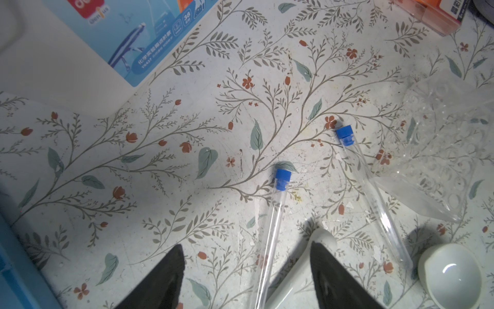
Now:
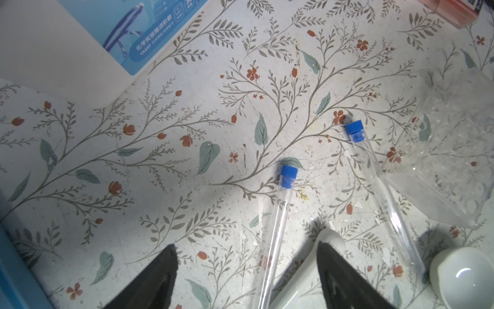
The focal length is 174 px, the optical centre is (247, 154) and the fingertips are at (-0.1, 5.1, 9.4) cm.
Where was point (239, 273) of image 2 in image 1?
[237, 271]
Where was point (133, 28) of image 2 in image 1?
[135, 45]
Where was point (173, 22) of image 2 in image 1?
[172, 37]
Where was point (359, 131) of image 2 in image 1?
[349, 136]
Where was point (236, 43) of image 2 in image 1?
[232, 54]
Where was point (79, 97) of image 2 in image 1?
[82, 107]
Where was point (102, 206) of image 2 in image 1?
[106, 210]
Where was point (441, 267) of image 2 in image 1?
[428, 263]
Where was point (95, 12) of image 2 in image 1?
[102, 34]
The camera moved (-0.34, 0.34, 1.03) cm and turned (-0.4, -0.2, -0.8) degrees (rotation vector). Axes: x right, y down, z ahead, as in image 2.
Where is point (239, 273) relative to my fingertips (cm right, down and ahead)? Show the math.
In image 1: (237, 271)
Lens distortion: small
Without the rotation = (237, 271) rotated by (0.4, 0.2, 0.8) degrees = (236, 269)
Parallax in y = 269 - 273 = -4 px, too small to triangulate
Depth by eye ≈ 16.8 cm
Right of the camera ≈ -0.7 cm
Down from the camera ≈ 10.7 cm
From the fingertips = (right, down, depth) - fingertips = (-0.7, 10.7, 16.8) - (-0.1, 5.1, 9.4) = (-0.6, 5.6, 7.4) cm
Would closing now pinch that exact spot? no
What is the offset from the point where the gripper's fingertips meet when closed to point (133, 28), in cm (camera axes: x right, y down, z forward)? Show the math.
In image 1: (135, 45)
Lens distortion: small
Without the rotation = (135, 45) rotated by (0.4, 0.2, 0.8) degrees = (137, 42)
Parallax in y = 42 - 28 = 14 px
Pixels from centre = 42 - 154 = -112 px
Depth = (focal length * move down - pixels from centre * move ahead) / parallax = (174 * 0.34 - (-112) * 1.03) / 14 = (59.16 - (-115.36)) / 14 = 174.52 / 14 = 12.5 cm
Right of the camera ≈ -8.3 cm
Down from the camera ≈ -8.6 cm
From the fingertips = (right, down, depth) - fingertips = (-8.3, -8.6, 12.5) - (-0.1, 5.1, 9.4) = (-8.2, -13.7, 3.1) cm
Would closing now pinch that exact spot? no
